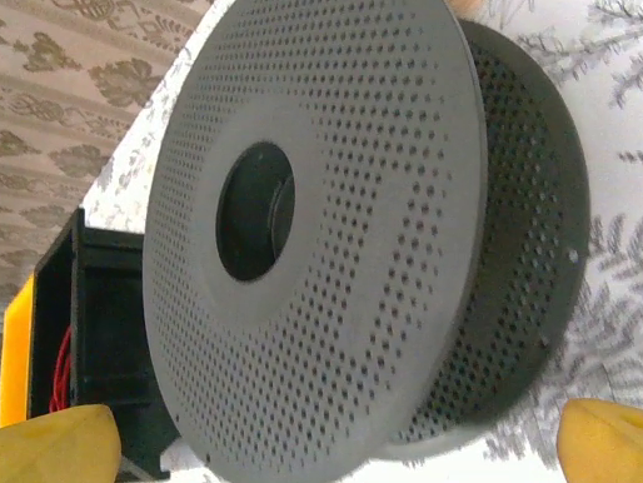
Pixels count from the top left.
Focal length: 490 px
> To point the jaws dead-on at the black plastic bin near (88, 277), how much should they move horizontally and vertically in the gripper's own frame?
Move 0.160 metres left and 0.086 metres down.
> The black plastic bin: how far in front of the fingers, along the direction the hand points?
Roughly 0.211 metres ahead of the tips.
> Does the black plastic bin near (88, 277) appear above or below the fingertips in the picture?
In the picture, the black plastic bin near (88, 277) is above the fingertips.
